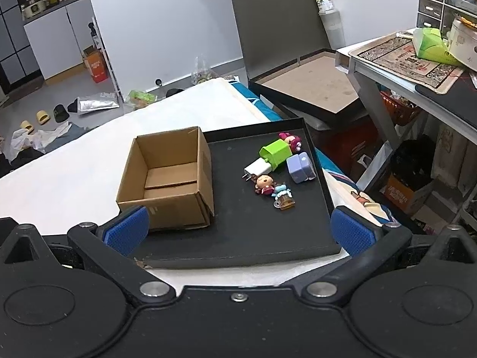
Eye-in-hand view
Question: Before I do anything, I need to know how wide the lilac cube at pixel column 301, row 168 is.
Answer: 0.048m

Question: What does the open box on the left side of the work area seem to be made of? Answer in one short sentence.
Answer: It seems to be made of cardboard.

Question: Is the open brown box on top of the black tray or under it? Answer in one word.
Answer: On

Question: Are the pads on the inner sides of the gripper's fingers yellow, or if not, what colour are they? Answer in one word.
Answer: Blue

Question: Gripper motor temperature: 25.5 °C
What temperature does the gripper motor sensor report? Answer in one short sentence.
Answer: The gripper motor temperature is 25.5 °C.

